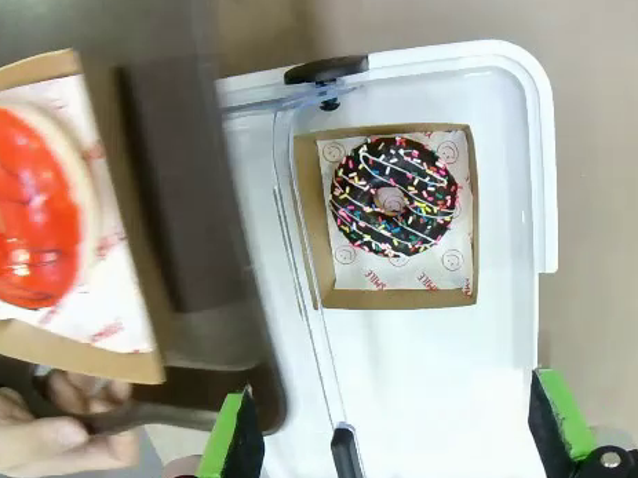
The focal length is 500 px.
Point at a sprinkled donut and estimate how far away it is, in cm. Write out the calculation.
Location: (396, 190)
Edges: (333, 177), (452, 216)
Size in pixels = √((452 − 333)² + (216 − 177)²) = 125 px
Actual size ≈ 9.1 cm
Depth = focal length × actual size / size in pixels = 500 × 9.1 / 125 = 36.4 cm
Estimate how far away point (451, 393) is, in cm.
45.6
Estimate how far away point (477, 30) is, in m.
0.342
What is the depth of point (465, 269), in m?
0.403
